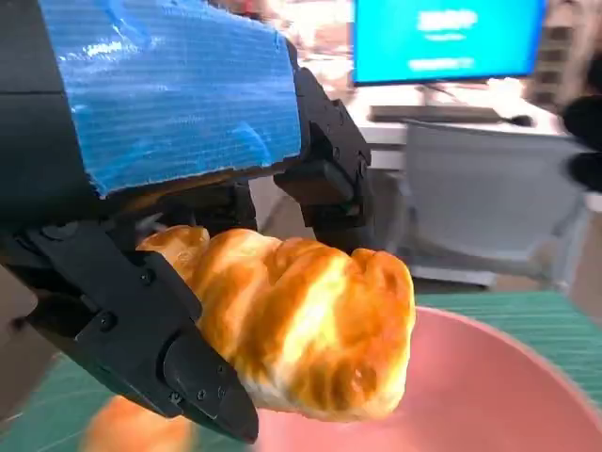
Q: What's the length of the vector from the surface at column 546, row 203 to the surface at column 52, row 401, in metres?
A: about 1.077 m
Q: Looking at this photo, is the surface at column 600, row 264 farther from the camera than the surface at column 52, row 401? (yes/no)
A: yes
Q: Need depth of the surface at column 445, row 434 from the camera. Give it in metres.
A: about 0.278 m
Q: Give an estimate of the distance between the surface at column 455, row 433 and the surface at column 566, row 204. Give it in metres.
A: about 0.889 m
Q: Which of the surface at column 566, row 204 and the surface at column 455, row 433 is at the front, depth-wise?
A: the surface at column 455, row 433
